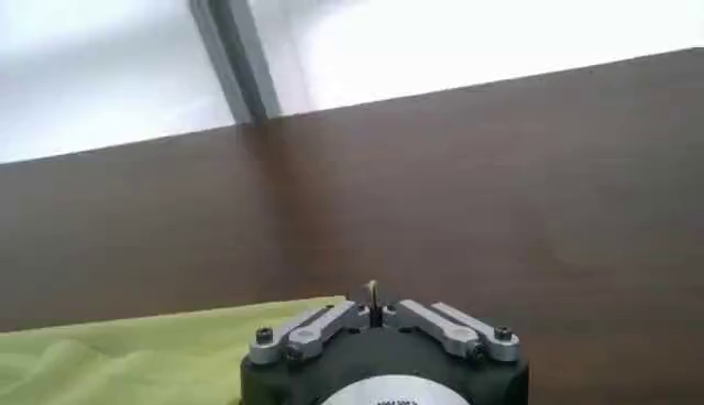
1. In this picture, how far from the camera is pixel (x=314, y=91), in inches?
25.7in
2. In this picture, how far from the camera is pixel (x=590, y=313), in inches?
7.5in
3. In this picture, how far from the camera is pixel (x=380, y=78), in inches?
25.1in
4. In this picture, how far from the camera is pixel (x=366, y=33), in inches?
23.5in
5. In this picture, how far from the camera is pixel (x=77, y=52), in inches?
24.4in
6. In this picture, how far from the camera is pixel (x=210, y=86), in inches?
25.8in
